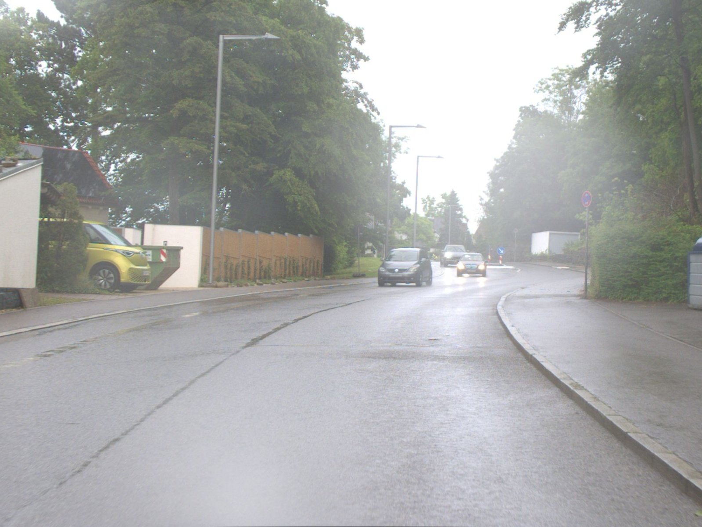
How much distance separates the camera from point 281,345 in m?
20.8

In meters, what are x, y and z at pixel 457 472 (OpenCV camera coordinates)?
(0.70, 1.37, 9.94)

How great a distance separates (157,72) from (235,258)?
1776cm

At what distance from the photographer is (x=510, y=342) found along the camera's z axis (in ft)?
73.9

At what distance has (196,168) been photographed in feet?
221

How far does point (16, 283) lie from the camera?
27838mm

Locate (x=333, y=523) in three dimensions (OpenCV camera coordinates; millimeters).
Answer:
(-93, 1393, 8127)

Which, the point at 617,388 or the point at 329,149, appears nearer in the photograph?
the point at 617,388

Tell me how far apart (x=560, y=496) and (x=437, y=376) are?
7.71m

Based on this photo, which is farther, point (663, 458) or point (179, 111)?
point (179, 111)

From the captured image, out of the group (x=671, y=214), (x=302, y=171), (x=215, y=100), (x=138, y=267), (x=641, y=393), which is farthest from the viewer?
(x=302, y=171)

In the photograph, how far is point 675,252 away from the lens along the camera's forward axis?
37527 millimetres

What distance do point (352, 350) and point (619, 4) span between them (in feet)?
87.6

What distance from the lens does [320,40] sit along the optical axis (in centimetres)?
6546

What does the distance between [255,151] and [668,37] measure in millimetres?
24978

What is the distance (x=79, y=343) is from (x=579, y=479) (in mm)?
12144

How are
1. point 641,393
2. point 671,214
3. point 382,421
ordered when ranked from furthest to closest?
1. point 671,214
2. point 641,393
3. point 382,421

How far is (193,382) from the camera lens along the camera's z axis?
50.7ft

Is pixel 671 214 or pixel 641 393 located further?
pixel 671 214

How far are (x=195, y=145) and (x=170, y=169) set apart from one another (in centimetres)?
1048

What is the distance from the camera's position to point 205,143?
2318 inches

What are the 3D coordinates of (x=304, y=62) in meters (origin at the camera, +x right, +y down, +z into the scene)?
(-2.08, -8.95, 67.37)

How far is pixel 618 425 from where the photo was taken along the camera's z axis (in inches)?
481
